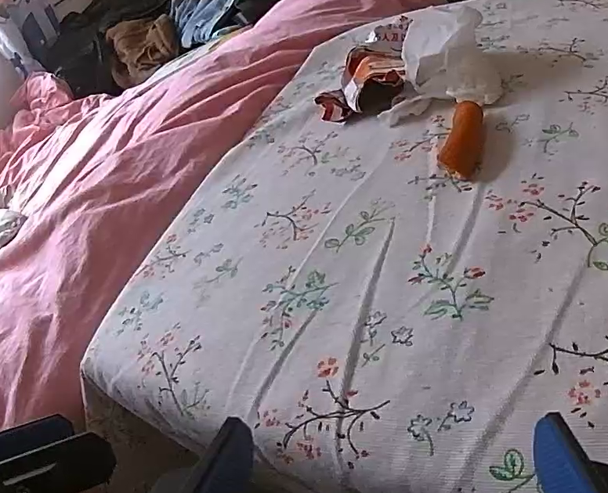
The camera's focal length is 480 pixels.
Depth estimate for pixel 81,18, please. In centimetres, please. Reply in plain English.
Pixel 81,18 lies at roughly 143.1 centimetres from the camera.
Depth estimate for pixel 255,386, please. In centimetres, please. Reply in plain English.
Pixel 255,386 lies at roughly 20.9 centimetres from the camera.
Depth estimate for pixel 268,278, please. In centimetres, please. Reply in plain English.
Pixel 268,278 lies at roughly 26.9 centimetres from the camera.
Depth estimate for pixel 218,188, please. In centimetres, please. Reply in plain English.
Pixel 218,188 lies at roughly 39.3 centimetres from the camera.
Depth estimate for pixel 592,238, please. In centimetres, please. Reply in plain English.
Pixel 592,238 lies at roughly 17.7 centimetres from the camera.
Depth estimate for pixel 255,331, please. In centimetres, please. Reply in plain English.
Pixel 255,331 lies at roughly 23.8 centimetres from the camera.
